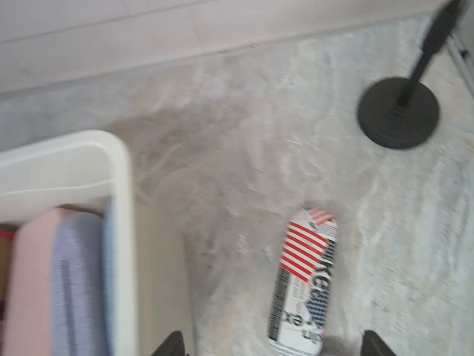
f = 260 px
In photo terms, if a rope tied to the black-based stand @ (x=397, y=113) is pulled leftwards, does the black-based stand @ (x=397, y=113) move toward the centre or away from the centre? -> Toward the centre
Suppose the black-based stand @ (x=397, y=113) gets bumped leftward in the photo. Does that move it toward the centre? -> Yes
